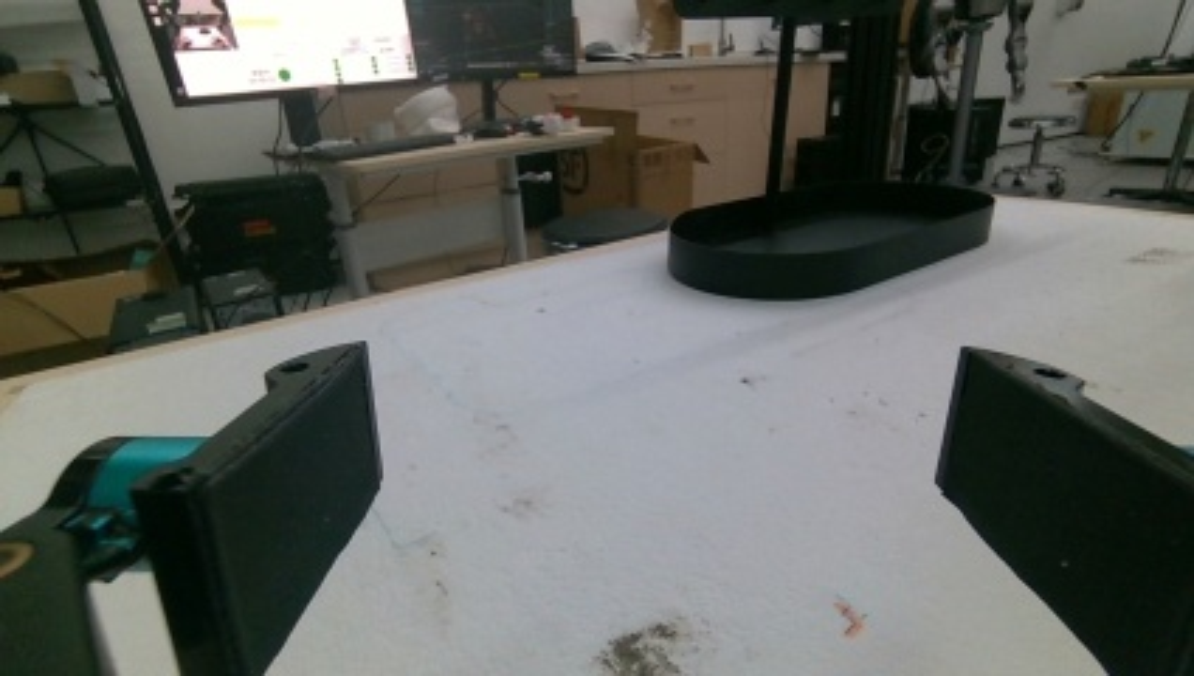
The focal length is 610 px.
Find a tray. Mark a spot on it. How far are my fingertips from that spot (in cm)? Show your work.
Where the fingertips would meet: pixel (649, 378), depth ≈ 11.4 cm
Tray: pixel (789, 268), depth ≈ 38.7 cm
Forward = object depth - fingertip depth = 38.7 - 11.4 = 27.3 cm
Right of the fingertips ≈ 11.2 cm
Down from the fingertips ≈ -5.1 cm
Straight-line distance = √(forward² + right² + down²) = √(27.3² + 11.2² + (-5.1)²) = 29.9 cm
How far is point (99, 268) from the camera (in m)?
2.265
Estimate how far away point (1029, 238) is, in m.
0.530
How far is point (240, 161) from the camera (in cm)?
243.8
